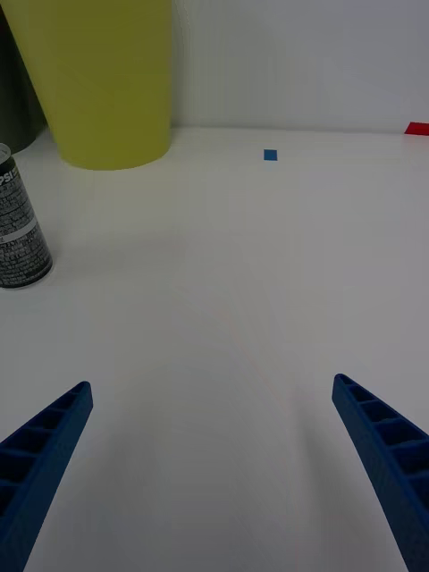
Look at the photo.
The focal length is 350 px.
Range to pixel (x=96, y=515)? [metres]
0.174 m

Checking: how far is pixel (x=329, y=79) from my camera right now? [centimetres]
53.3 cm

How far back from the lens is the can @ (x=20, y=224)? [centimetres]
26.1 cm

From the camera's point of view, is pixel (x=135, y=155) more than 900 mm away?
nope

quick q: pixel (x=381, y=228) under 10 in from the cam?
nope

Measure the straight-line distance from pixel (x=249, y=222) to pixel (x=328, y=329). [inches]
6.1 in

